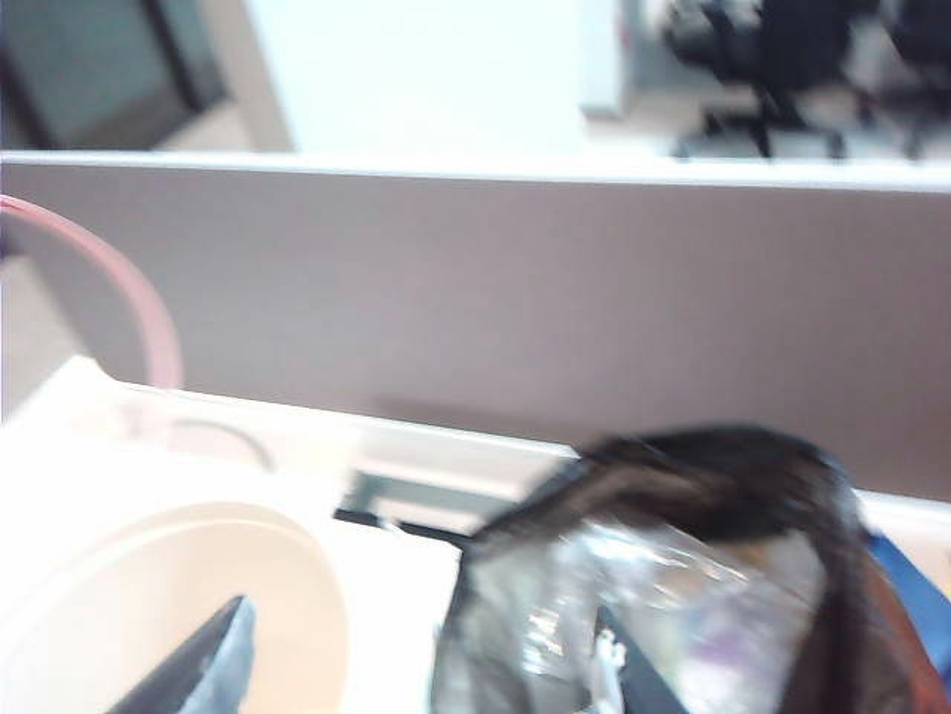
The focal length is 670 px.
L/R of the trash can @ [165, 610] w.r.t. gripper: left
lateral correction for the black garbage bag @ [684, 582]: 10 cm right
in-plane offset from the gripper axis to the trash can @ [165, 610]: 21 cm left and 30 cm down
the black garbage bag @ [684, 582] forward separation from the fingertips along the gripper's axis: 17 cm
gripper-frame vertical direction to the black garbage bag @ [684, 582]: down
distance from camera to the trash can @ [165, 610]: 46 cm
